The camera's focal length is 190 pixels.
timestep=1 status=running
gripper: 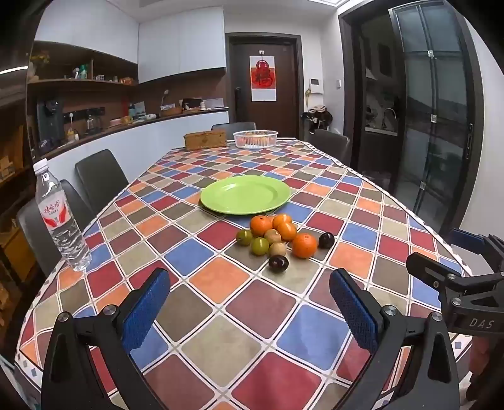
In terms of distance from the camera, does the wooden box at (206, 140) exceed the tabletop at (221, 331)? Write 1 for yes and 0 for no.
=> 1
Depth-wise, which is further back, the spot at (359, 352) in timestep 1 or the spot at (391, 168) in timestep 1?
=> spot at (391, 168) in timestep 1
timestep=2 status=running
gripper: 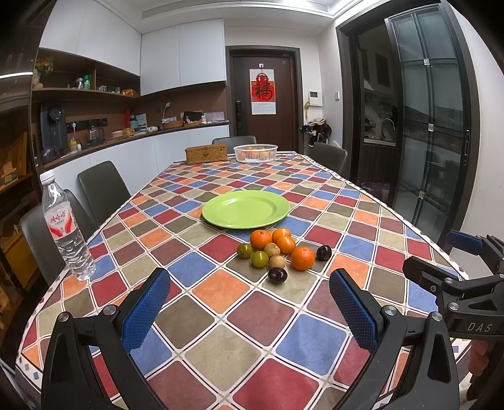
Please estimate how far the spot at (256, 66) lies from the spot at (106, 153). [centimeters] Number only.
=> 217.9
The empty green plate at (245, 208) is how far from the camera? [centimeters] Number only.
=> 51.8
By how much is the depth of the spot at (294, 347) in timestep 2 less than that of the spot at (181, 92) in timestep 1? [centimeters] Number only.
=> 176.0
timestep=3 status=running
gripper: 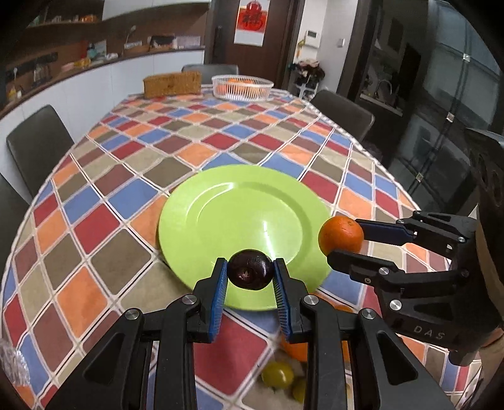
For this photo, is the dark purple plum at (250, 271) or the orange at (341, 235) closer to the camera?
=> dark purple plum
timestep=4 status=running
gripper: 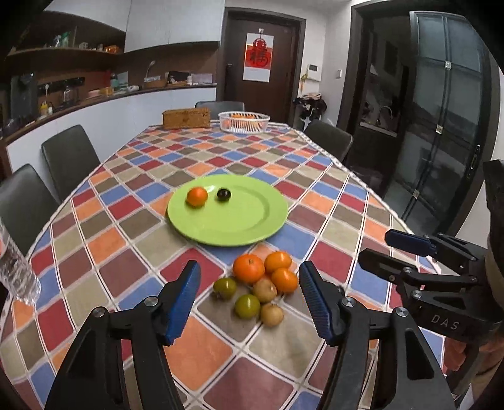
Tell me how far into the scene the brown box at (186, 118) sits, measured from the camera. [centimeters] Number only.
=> 87.5
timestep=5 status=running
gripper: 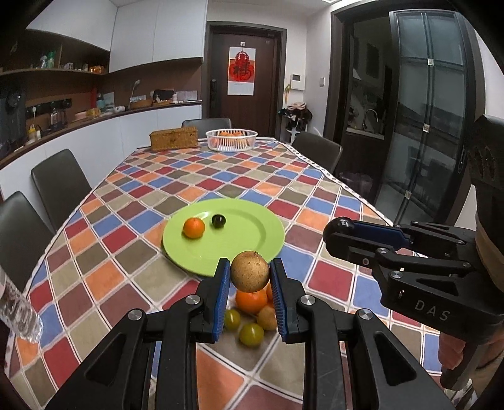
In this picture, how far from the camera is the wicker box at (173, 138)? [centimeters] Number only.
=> 88.7
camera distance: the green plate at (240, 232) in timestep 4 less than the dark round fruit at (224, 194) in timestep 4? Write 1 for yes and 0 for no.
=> 1
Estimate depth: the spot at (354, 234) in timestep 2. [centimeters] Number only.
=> 38.5
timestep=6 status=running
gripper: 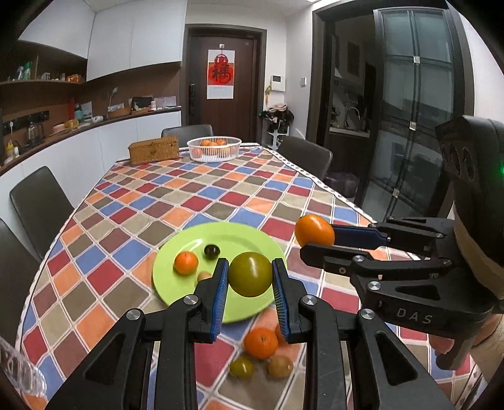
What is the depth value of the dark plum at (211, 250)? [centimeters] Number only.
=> 32.4
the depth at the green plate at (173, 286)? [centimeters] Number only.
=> 26.5
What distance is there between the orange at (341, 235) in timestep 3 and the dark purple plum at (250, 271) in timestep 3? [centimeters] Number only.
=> 7.6
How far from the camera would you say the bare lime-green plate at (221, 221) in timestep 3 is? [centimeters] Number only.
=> 24.3
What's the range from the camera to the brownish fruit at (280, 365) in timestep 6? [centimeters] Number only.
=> 16.5
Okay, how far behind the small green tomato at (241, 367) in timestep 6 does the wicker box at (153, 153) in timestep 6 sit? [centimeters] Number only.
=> 66.0
